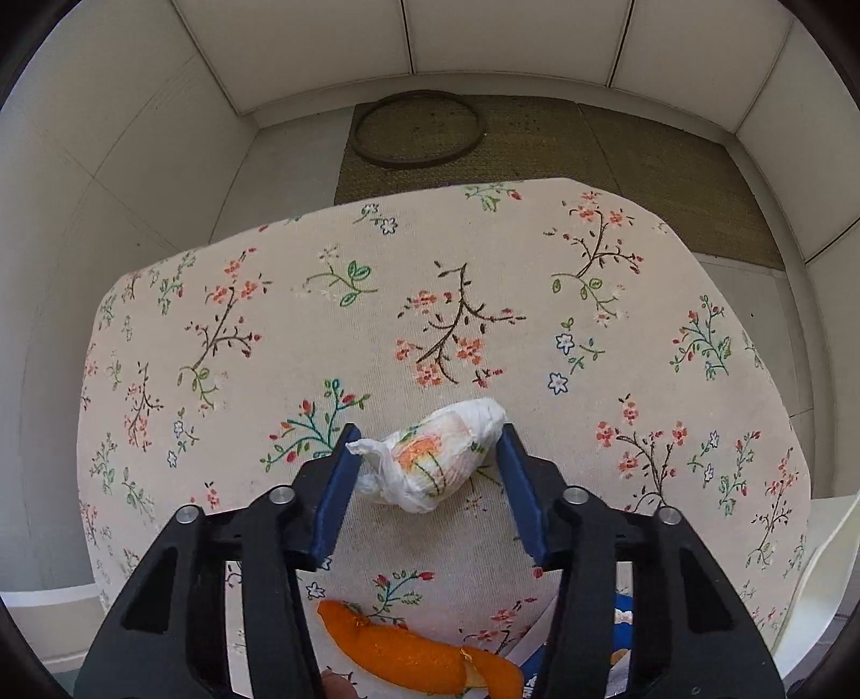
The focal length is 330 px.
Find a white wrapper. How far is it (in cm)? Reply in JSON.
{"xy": [419, 466], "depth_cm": 9.6}
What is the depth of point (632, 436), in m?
0.124
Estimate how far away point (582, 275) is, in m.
0.144
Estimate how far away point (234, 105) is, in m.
0.471
